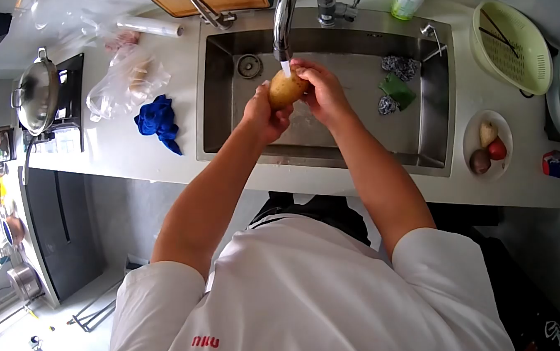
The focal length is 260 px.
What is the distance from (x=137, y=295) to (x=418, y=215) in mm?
405

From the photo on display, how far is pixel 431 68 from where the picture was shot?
0.69m

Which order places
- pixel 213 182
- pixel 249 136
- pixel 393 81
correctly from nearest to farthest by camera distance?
pixel 213 182 → pixel 249 136 → pixel 393 81

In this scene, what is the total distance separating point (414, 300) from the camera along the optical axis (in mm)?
209

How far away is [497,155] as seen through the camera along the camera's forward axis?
0.51 metres

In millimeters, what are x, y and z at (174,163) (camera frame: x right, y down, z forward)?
(-330, -39, 747)

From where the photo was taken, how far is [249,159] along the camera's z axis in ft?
1.50

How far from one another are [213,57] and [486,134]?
3.014ft

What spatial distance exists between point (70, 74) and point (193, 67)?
618 millimetres

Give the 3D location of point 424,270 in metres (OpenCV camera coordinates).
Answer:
(0.169, 0.109, 0.247)

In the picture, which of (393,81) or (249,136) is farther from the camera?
(393,81)

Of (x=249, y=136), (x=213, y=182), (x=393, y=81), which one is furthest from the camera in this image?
(x=393, y=81)

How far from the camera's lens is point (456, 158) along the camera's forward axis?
0.58m

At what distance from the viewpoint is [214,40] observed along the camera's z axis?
0.73 metres

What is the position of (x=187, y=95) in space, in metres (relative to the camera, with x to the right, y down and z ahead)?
(-0.271, -0.237, 0.693)

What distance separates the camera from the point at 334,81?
462 mm

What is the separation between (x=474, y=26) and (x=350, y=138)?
472mm

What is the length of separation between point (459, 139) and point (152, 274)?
30.12 inches

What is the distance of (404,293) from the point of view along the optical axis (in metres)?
0.22

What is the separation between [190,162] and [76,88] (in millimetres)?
670

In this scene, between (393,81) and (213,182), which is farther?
(393,81)

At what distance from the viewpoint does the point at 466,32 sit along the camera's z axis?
49.6 centimetres

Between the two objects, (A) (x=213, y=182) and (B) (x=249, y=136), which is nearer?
(A) (x=213, y=182)
